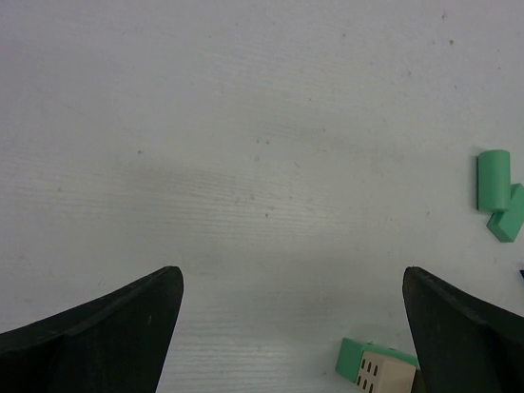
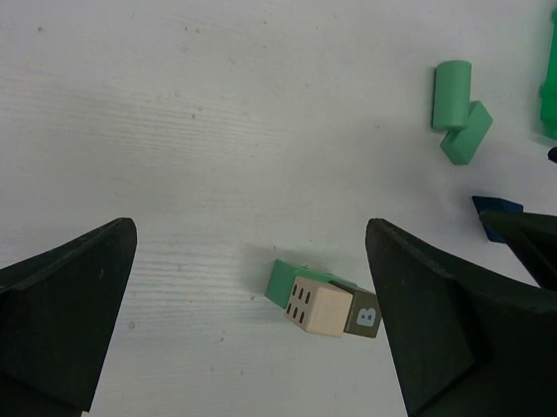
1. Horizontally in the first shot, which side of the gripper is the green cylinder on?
right
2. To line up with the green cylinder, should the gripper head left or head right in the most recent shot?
right
